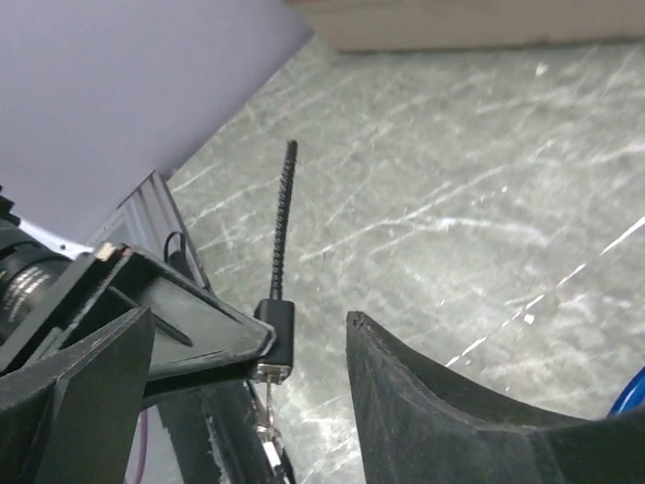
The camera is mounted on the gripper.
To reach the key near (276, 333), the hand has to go right.
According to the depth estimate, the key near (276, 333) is 8.3in from the camera.
